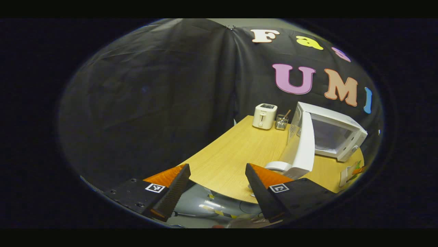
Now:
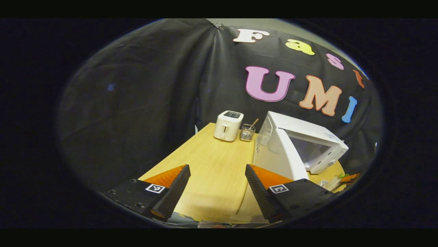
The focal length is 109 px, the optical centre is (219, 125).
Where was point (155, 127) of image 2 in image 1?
[201, 118]
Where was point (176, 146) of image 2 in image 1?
[218, 137]
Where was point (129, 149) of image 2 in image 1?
[177, 137]
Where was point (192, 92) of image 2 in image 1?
[230, 89]
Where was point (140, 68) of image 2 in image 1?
[184, 71]
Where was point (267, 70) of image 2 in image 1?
[291, 67]
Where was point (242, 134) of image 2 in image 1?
[277, 124]
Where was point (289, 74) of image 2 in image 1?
[310, 69]
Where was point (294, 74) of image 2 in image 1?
[314, 69]
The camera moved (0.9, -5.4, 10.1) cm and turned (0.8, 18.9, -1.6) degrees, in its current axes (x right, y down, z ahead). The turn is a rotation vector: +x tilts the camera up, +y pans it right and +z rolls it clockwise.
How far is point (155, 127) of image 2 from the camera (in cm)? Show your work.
Same point in image 1: (201, 118)
Lens distortion: too large to triangulate
Estimated depth ≈ 50.3 cm
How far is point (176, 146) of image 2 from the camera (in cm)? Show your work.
Same point in image 1: (218, 137)
Lens distortion: too large to triangulate
Estimated depth ≈ 72.7 cm
